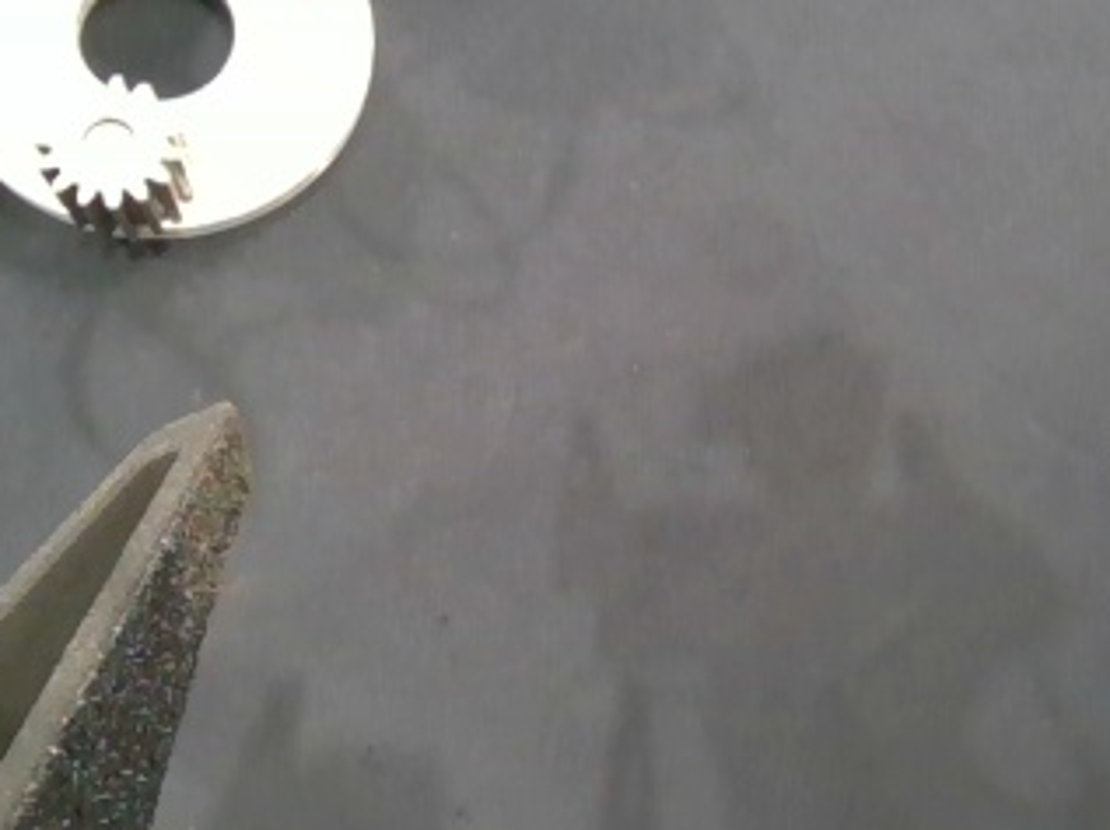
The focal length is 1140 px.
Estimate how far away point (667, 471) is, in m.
0.371
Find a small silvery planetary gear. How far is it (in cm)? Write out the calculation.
Location: (117, 169)
Edges: (84, 124), (173, 222)
Apparent size = √((173 - 84)² + (222 - 124)²) = 132 px
Real size ≈ 4.1 cm
Depth = focal length · real size / apparent size = 1140 · 4.1 / 132 = 35.4 cm
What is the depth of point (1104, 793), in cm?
37.1
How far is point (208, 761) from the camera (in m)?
0.333
